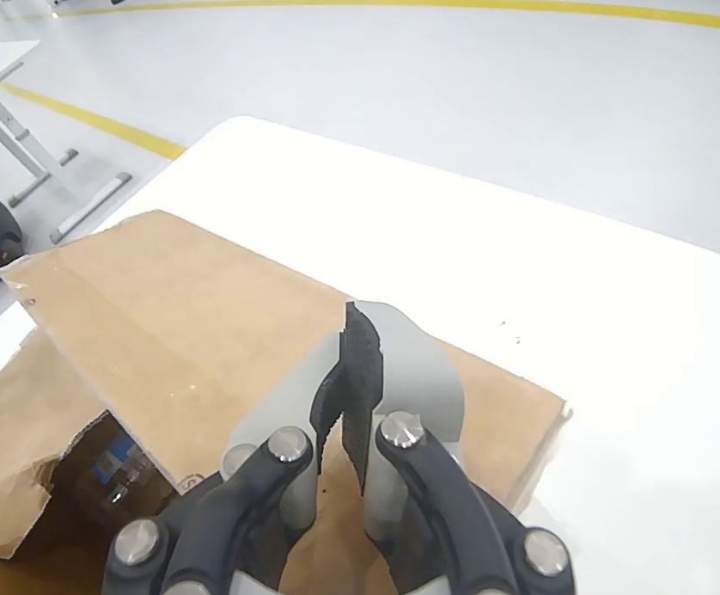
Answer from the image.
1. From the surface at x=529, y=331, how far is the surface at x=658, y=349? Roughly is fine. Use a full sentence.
The actual distance between the surface at x=529, y=331 and the surface at x=658, y=349 is close to 10 centimeters.
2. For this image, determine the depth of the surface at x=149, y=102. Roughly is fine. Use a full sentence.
Relative to the camera, the surface at x=149, y=102 sits at a depth of 252 centimeters.
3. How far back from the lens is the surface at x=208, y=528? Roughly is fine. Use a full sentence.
The z-distance from the camera to the surface at x=208, y=528 is 7 centimeters.
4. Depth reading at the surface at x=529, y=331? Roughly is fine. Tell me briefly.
The depth at the surface at x=529, y=331 is 35 centimeters.
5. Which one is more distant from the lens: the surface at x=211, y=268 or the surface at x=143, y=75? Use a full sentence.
Between the surface at x=143, y=75 and the surface at x=211, y=268, the one that lies farther from the camera is the surface at x=143, y=75.
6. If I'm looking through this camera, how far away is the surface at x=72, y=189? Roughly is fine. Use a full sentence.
The image puts the surface at x=72, y=189 at a depth of 187 centimeters.
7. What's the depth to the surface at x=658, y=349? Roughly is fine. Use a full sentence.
The range from the camera to the surface at x=658, y=349 is 31 centimeters.
